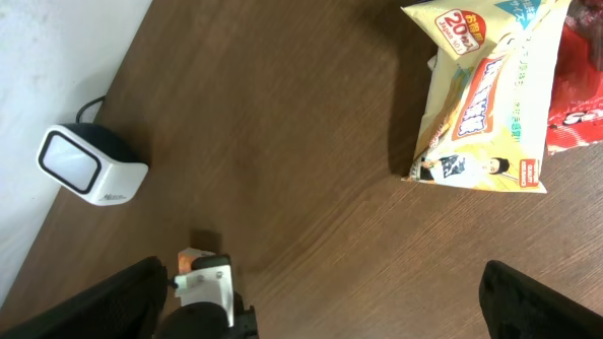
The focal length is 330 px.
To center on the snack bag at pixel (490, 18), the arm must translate right.
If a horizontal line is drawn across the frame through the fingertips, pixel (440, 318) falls below it.
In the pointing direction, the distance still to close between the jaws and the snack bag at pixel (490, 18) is 19.0 centimetres.
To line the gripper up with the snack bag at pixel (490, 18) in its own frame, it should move 12.3 centimetres to the right and 6.3 centimetres up.
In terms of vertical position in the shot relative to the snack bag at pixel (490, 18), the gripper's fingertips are further down.
